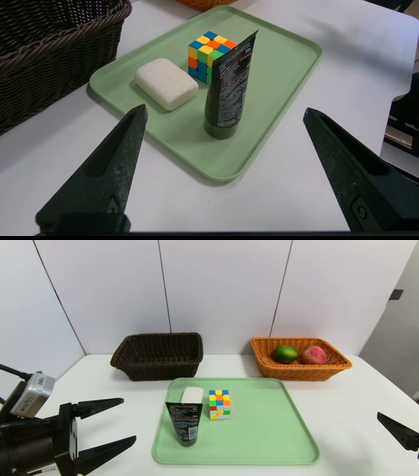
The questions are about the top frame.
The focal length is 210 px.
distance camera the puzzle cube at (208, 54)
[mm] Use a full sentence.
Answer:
The puzzle cube at (208, 54) lies at roughly 304 mm from the camera.
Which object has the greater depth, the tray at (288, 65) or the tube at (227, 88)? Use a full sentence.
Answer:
Comparing the tube at (227, 88) and the tray at (288, 65), the more distant object is the tray.
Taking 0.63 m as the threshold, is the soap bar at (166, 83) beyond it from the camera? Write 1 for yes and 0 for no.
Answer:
0
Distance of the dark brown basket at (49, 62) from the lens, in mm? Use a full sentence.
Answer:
The dark brown basket at (49, 62) has a depth from the camera of 239 mm.
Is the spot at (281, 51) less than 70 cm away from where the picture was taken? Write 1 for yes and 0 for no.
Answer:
1
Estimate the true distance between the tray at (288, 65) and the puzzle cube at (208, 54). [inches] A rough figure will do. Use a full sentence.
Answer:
The tray at (288, 65) and the puzzle cube at (208, 54) are 7 in apart.
